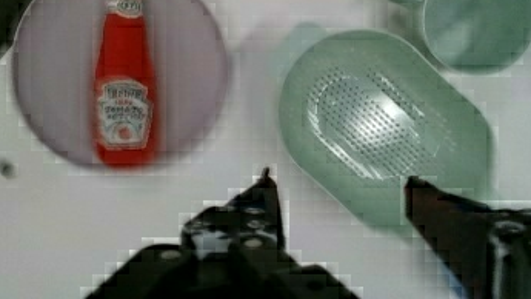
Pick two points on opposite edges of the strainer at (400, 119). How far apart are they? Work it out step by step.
Actual size ≈ 17.5 cm
Edge pixels: (330, 192), (441, 77)
Size in the image = √((441 − 330)² + (192 − 77)²) = 160 px
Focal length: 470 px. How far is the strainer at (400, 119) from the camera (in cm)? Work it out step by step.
Depth = focal length × actual size / size in the image = 470 × 17.5 / 160 = 51.4 cm
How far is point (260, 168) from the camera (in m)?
0.566
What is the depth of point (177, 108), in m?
0.542
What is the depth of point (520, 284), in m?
0.110
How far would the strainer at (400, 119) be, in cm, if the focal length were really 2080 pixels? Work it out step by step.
Depth = focal length × actual size / size in the image = 2080 × 17.5 / 160 = 227.5 cm
